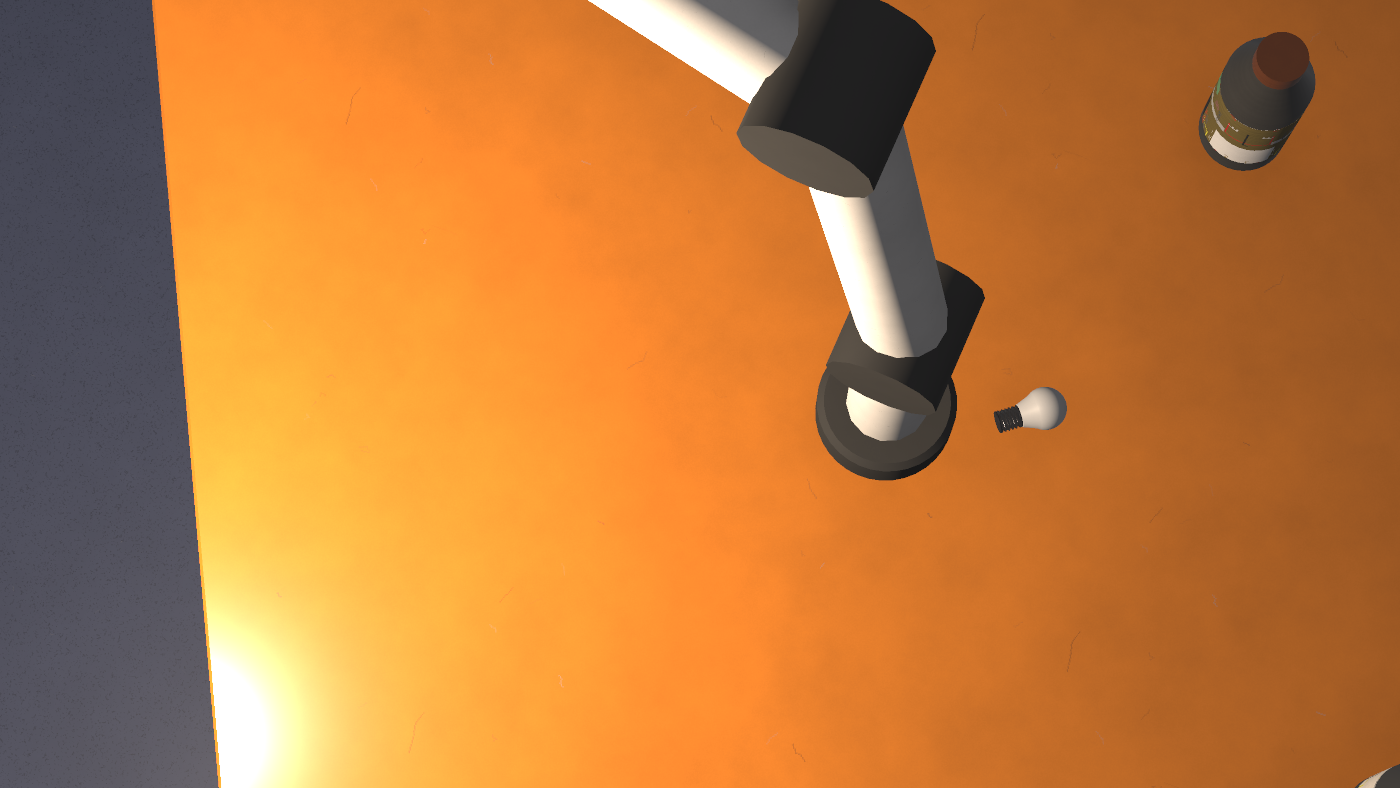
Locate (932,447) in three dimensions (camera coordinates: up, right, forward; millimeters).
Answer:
(-31, 135, 1689)

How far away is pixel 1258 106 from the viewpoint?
1.666m

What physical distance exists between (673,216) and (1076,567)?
1.053 ft

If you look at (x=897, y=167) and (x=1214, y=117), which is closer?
(x=897, y=167)

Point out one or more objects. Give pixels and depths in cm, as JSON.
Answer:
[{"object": "bulb", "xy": [1034, 411], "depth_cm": 170.5}]

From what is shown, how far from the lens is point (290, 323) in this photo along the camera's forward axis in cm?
174.3

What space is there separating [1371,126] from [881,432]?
371 millimetres

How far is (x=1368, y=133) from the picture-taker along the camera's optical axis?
1.767m

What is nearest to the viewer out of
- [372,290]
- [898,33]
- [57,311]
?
[898,33]

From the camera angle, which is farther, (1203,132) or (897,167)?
(1203,132)

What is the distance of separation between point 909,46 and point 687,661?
0.580m

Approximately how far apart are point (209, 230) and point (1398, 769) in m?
0.764

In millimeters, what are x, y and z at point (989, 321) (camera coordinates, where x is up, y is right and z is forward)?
(44, 174, 1741)

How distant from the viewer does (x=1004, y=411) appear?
171.2cm

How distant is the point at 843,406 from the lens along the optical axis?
1.694 metres

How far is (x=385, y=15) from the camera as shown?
1787 mm

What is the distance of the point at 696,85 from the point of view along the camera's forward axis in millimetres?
1776

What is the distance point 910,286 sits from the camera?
1.406 meters
